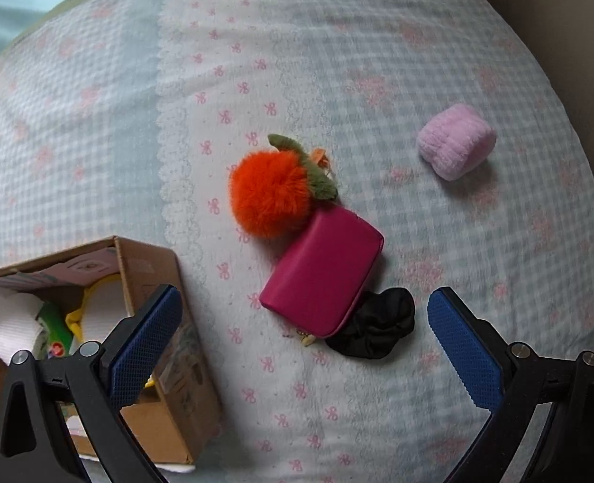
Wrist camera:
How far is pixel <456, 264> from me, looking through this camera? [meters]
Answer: Depth: 0.254m.
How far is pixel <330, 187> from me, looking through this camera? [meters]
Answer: Depth: 0.219m.
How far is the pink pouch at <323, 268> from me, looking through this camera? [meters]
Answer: Depth: 0.221m.
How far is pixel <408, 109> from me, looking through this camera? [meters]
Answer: Depth: 0.268m.
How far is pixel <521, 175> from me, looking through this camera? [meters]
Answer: Depth: 0.258m.
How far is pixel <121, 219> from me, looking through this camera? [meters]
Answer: Depth: 0.270m.
